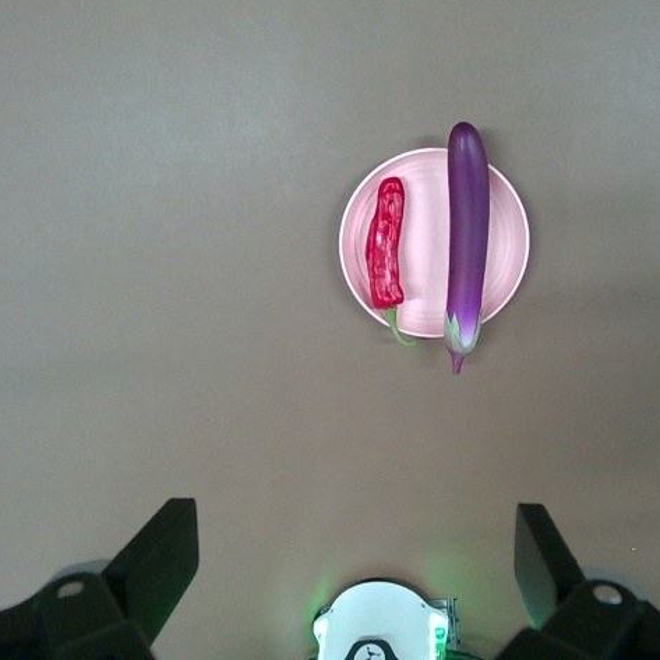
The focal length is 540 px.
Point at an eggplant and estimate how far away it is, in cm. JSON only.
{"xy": [468, 228], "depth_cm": 52.4}
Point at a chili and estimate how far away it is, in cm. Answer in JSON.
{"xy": [387, 240], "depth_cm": 55.4}
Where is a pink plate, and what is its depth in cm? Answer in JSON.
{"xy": [424, 257], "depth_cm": 59.1}
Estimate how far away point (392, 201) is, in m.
0.548
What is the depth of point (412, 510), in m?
0.695
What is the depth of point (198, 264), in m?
0.610
